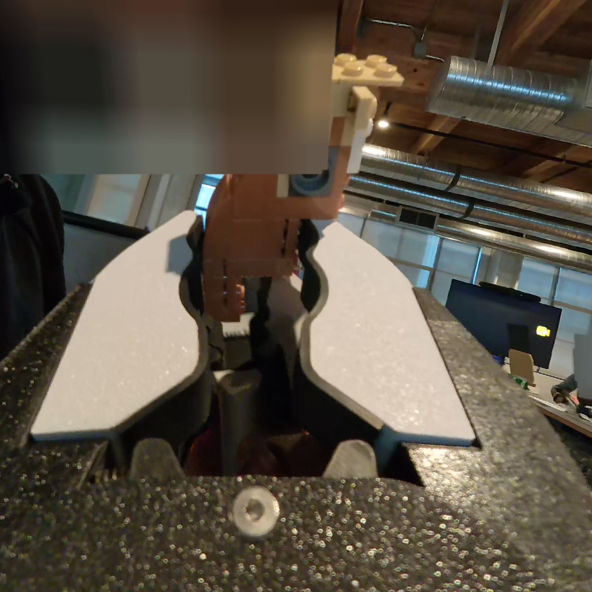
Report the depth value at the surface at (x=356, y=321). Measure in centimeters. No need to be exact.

9 centimeters

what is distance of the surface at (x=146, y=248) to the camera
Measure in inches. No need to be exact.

4 inches

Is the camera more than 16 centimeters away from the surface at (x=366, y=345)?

no

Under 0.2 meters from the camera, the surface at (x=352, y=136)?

yes

